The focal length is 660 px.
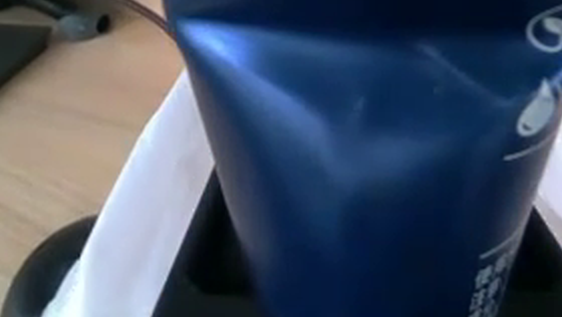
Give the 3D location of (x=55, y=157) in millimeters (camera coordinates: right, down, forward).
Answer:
(-137, -1, 408)

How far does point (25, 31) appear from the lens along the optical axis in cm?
54.3

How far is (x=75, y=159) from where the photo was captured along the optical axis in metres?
0.405

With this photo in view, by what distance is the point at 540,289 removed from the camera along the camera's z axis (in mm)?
81

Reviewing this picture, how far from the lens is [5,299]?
0.309 meters

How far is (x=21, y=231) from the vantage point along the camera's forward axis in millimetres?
349

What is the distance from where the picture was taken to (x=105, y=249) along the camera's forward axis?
0.184 meters

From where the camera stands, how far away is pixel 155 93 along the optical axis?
471 millimetres

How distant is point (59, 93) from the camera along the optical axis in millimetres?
475

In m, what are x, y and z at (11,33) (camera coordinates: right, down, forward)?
(-0.218, -0.102, 0.539)

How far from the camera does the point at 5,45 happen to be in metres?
0.522

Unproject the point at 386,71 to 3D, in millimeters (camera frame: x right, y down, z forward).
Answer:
(9, -7, 53)
